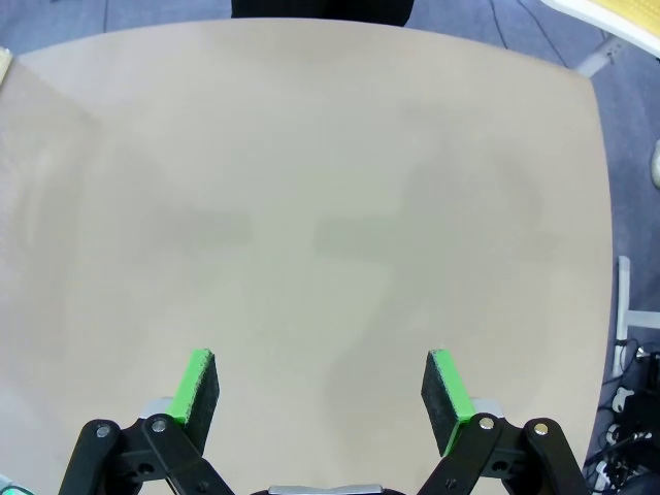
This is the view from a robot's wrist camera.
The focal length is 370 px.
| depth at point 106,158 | 0.341 m |
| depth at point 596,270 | 0.336 m |
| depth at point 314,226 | 0.336 m |
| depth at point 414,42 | 0.354 m |
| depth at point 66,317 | 0.327 m |
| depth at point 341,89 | 0.348 m |
